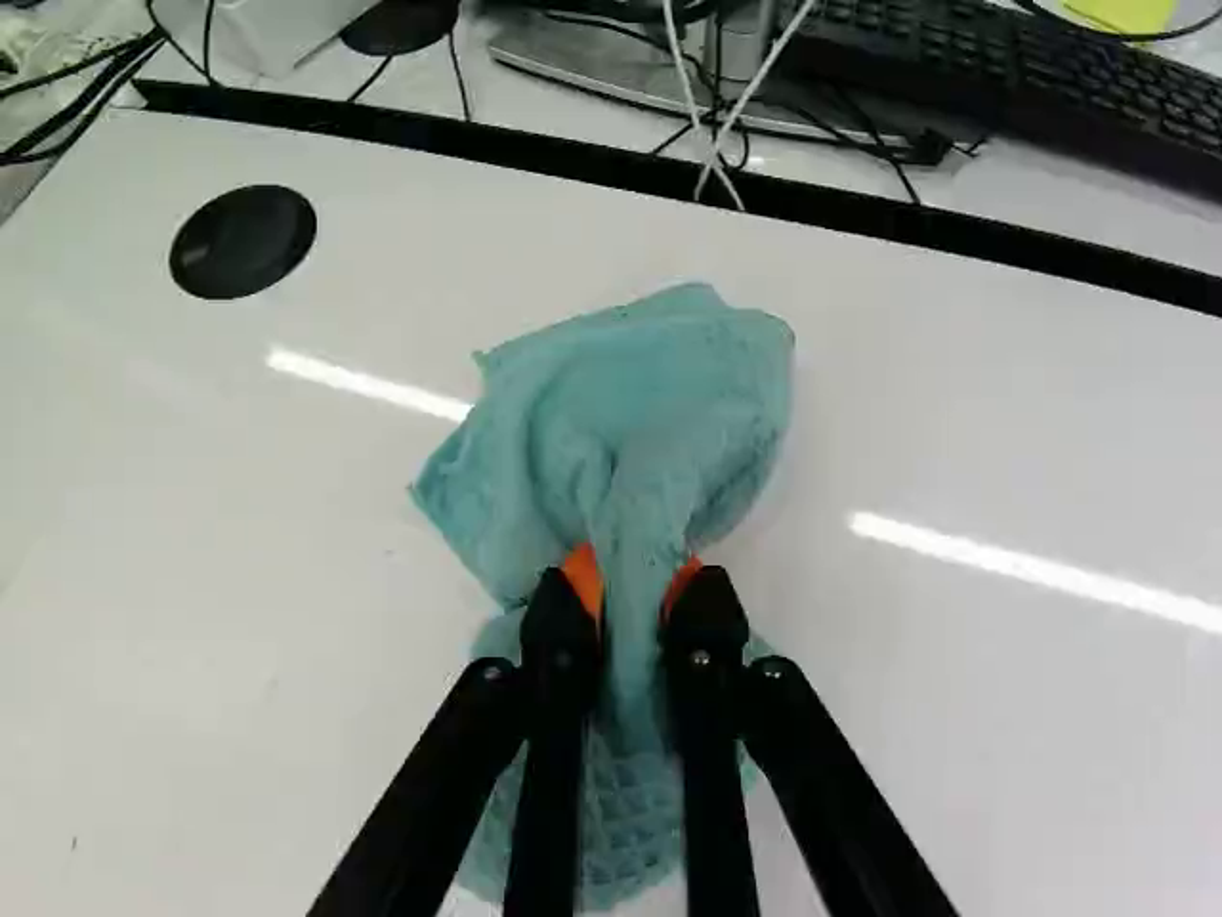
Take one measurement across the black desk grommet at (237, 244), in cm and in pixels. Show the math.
True size ≈ 9.1 cm
Edge pixels: (172, 277), (312, 207)
Size in pixels = sqrt((312 - 172)^2 + (277 - 207)^2) = 157 px
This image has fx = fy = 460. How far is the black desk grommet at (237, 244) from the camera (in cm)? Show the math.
Distance from the camera = focal length * true size / size in pixels = 460 * 9.1 / 157 = 26.7 cm
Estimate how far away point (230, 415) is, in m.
0.235
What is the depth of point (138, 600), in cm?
20.4
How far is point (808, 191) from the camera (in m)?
0.281
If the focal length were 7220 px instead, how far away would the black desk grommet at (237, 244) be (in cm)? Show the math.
Distance from the camera = focal length * true size / size in pixels = 7220 * 9.1 / 157 = 418.5 cm
